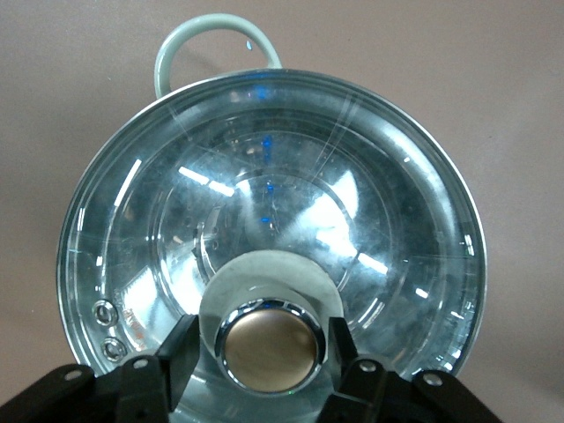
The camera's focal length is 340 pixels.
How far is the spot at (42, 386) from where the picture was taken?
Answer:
9.9 cm
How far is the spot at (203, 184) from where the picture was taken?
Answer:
20.9 cm
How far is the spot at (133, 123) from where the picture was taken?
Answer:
17.3 cm
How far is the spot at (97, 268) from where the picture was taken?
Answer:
18.8 cm
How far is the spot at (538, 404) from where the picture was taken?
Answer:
36.2 cm
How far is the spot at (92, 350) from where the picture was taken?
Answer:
18.5 cm
